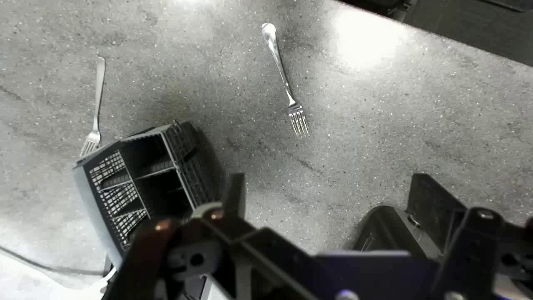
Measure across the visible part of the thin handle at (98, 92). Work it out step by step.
Actual size ≈ 13.4 cm
Opposite edges: (95, 130), (102, 57)
Size in pixels = √((102 − 95)² + (130 − 57)²) = 73 px
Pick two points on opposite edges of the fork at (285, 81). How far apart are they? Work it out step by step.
Actual size ≈ 20.2 cm
Opposite edges: (266, 23), (303, 136)
Size in pixels = √((303 − 266)² + (136 − 23)²) = 119 px
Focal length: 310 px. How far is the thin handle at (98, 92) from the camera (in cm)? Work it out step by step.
Depth = focal length × actual size / size in pixels = 310 × 13.4 / 73 = 56.9 cm
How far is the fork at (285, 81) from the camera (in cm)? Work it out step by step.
Depth = focal length × actual size / size in pixels = 310 × 20.2 / 119 = 52.6 cm
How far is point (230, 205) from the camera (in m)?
0.126
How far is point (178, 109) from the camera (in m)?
0.551
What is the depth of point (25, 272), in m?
0.689
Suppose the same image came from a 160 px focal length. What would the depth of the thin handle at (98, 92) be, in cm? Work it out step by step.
Depth = focal length × actual size / size in pixels = 160 × 13.4 / 73 = 29.4 cm
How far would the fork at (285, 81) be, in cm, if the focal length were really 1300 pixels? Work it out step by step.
Depth = focal length × actual size / size in pixels = 1300 × 20.2 / 119 = 220.7 cm
